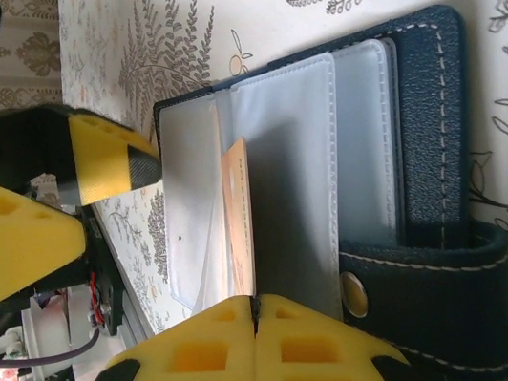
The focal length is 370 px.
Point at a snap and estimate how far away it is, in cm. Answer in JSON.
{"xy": [355, 294], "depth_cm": 8.5}
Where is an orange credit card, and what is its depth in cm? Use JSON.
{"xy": [239, 220], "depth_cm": 10.2}
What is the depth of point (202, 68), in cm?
16.5
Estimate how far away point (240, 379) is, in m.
0.057
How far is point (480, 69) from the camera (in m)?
0.069
